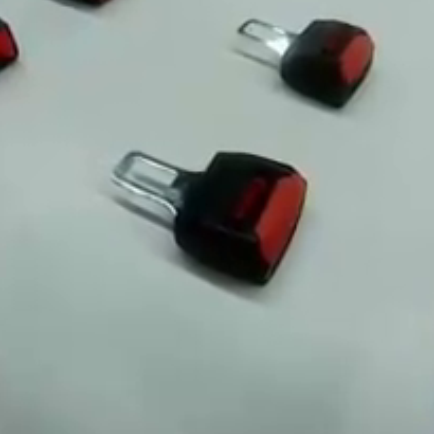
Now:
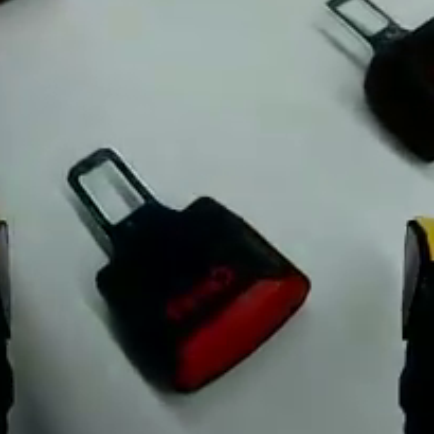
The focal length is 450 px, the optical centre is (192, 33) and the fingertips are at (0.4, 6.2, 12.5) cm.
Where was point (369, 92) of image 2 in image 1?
[285, 77]
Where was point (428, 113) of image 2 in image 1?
[332, 75]
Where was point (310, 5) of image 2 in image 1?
[223, 36]
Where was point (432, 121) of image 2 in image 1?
[336, 80]
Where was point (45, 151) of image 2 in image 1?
[74, 173]
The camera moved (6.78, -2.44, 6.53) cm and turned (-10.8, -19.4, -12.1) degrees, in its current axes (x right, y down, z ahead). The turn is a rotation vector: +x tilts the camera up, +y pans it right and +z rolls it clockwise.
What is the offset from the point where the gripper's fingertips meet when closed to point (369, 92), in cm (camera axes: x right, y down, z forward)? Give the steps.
Same point in image 1: (285, 77)
Lens distortion: too large to triangulate
Depth ≈ 16.9 cm
Right of the camera ≈ 7.1 cm
Down from the camera ≈ 2.3 cm
Offset = (right, down, depth) - fingertips = (7.1, 2.3, 16.9) - (0.4, 6.2, 12.5) = (6.7, -3.9, 4.4) cm
Would closing now pinch that exact spot? no
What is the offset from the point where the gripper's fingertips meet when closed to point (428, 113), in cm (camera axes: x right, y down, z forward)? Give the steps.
Same point in image 1: (332, 75)
Lens distortion: too large to triangulate
Depth ≈ 14.3 cm
Right of the camera ≈ 8.4 cm
Down from the camera ≈ 2.9 cm
Offset = (right, down, depth) - fingertips = (8.4, 2.9, 14.3) - (0.4, 6.2, 12.5) = (8.0, -3.3, 1.8) cm
Would closing now pinch that exact spot? no
